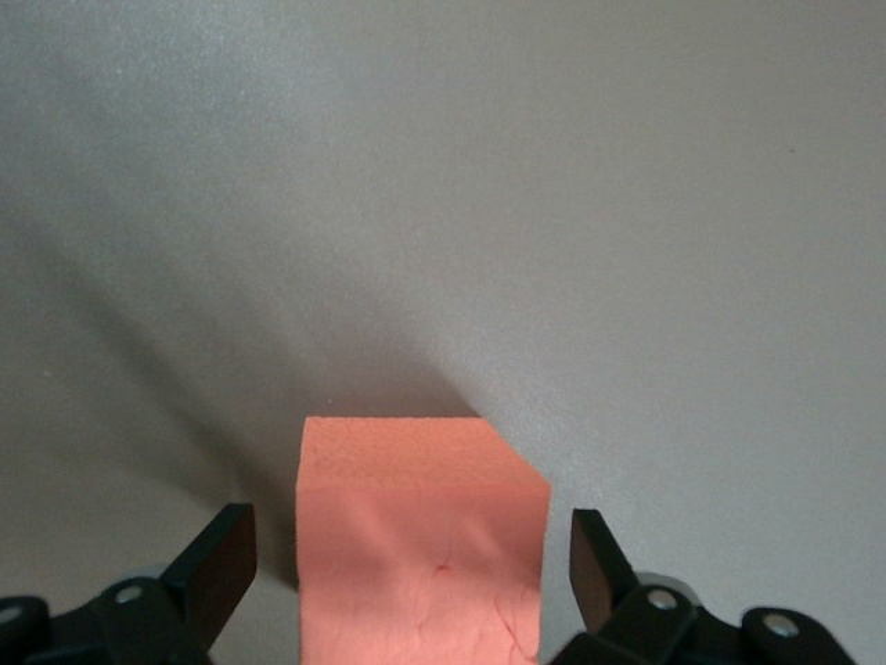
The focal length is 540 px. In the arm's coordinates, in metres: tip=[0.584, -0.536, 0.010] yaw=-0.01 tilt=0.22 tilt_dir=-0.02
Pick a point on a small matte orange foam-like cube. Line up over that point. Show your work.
Small matte orange foam-like cube: pixel (422, 513)
Where the gripper would land: (413, 541)
Error right in the picture ≈ -0.004 m
Error up in the picture ≈ 0.028 m
Picture right, in the arm's axes = (cos(yaw), sin(yaw)) = (cos(-0.01), sin(-0.01)) = (1.000, -0.010)
Picture up, in the arm's axes = (-sin(yaw), cos(yaw)) = (0.010, 1.000)
Move = error right × picture right + error up × picture up = -0.004 × (1.000, -0.010) + 0.028 × (0.010, 1.000) = (-0.004, 0.028) m
Goal = tip + move = (0.584, -0.536) + (-0.004, 0.028) = (0.580, -0.508) m
Distance to move = √((-0.004)² + 0.028²) = 0.028 m
Lined up before the move (within 0.02 m)? 0.028 ≥ 0.02, so no
